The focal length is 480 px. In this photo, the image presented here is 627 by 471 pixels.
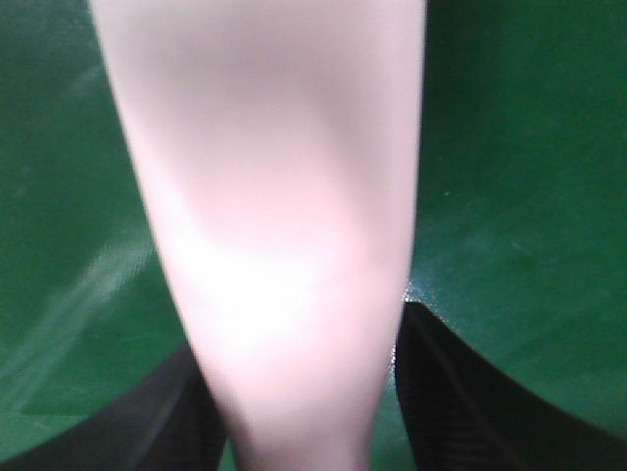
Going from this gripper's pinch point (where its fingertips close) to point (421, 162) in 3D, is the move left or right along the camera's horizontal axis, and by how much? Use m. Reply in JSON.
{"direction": "right", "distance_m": 0.028}

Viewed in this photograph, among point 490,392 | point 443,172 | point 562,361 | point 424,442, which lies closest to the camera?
point 490,392

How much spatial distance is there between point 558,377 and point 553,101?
9.3 cm

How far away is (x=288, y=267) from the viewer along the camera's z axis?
77 millimetres

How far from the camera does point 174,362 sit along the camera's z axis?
0.293ft

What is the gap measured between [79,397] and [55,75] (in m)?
0.110

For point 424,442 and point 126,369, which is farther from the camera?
point 126,369

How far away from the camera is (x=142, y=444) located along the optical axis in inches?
2.55

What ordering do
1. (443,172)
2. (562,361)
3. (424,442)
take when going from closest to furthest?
1. (424,442)
2. (443,172)
3. (562,361)

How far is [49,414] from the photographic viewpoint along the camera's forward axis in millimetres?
171

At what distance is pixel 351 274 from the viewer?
8.1cm

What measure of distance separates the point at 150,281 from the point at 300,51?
10.0 cm

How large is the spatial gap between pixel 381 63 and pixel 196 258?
0.043m

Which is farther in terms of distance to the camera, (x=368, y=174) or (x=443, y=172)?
(x=443, y=172)

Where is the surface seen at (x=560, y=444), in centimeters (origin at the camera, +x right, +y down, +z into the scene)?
(3.1, 2.9, 6.2)

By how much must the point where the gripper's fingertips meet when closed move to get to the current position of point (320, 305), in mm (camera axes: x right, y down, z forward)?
(1, -16, -40)

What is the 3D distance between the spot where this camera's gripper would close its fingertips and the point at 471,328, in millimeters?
57

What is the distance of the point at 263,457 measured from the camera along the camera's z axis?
9.1 cm

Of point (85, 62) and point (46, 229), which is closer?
point (85, 62)

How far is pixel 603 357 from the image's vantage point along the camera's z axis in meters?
0.155

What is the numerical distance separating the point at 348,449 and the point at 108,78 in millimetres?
98

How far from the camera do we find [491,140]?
123 mm

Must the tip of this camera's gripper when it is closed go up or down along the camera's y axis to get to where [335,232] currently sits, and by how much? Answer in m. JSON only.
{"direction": "up", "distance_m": 0.028}

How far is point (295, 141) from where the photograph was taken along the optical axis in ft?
0.231

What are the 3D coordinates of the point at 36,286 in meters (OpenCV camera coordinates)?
(-0.083, 0.020, 0.146)

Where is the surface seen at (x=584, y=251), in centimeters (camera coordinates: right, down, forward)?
(7.6, 0.9, 13.7)
